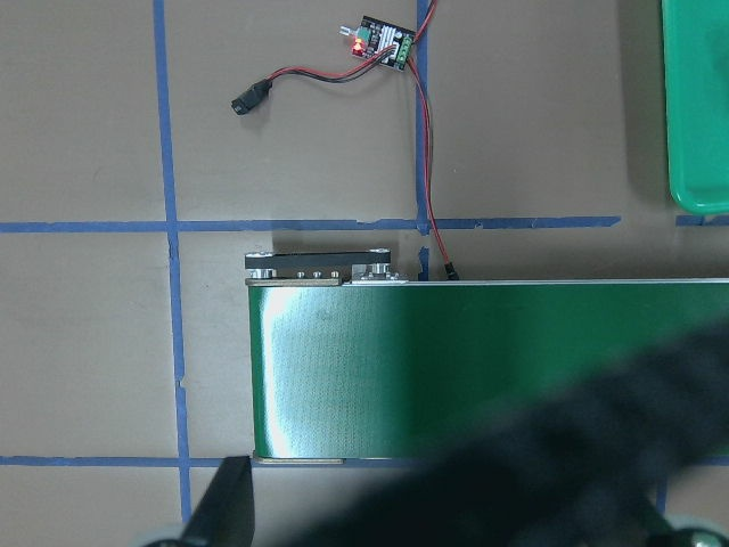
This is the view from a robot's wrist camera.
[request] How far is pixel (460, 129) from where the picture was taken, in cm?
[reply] 49.0 centimeters
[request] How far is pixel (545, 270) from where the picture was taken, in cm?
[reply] 50.3 centimeters
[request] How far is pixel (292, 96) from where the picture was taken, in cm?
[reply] 48.9 centimeters
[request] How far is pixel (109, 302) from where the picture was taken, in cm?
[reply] 51.6 centimeters
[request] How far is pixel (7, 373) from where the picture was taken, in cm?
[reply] 52.7 centimeters
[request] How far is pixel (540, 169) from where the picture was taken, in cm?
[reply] 49.2 centimeters
